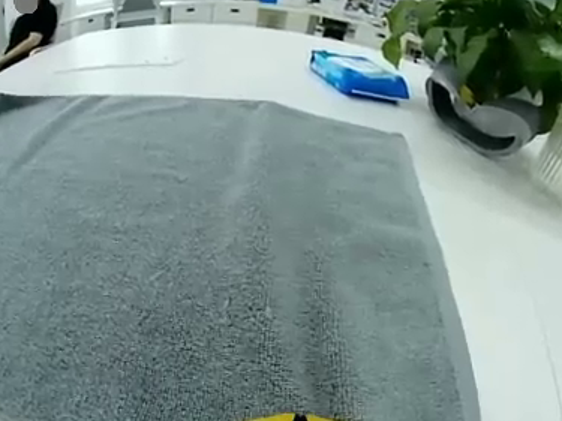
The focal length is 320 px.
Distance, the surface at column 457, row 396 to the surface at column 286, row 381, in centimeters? 8.5 cm
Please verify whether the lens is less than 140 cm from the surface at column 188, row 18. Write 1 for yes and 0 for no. 0
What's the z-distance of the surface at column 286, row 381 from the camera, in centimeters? 11.6 cm
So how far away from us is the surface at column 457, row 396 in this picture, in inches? 4.5 in
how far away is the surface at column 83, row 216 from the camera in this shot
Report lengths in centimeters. 17.6 cm
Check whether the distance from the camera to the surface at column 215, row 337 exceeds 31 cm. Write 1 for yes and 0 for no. 0
